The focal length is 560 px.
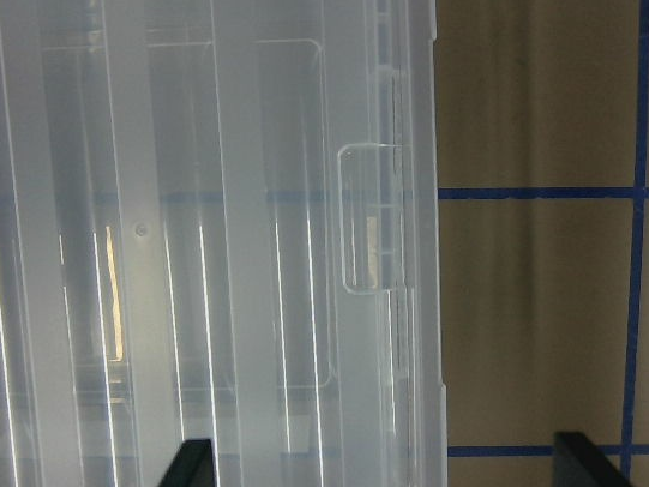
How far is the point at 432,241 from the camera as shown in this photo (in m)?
0.322

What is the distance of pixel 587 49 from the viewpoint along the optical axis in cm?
47.6

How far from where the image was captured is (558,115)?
483 mm

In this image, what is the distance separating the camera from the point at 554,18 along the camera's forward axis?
0.475 m

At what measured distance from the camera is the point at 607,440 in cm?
51.0

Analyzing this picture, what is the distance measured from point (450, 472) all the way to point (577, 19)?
42.0cm

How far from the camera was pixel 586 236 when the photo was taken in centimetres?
49.2

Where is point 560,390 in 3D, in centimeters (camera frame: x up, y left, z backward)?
(-13.5, -21.7, -50.7)

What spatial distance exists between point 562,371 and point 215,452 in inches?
12.49

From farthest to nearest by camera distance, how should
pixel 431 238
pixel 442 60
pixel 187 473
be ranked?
1. pixel 442 60
2. pixel 431 238
3. pixel 187 473

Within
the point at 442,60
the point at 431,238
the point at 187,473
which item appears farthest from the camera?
the point at 442,60

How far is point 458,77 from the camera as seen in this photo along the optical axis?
18.95 inches

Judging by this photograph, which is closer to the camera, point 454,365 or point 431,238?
point 431,238

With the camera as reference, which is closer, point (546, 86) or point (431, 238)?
point (431, 238)

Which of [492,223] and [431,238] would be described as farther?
[492,223]

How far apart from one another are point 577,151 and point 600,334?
0.166m

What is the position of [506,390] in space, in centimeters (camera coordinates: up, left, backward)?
(-13.5, -16.8, -50.8)

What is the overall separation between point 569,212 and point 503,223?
0.194ft

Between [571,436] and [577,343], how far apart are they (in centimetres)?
40.3

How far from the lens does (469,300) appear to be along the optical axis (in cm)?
50.1

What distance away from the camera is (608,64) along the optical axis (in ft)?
1.565

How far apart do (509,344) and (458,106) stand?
0.219 metres

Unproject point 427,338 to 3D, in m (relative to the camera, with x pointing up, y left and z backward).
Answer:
(-0.057, -0.061, -0.330)
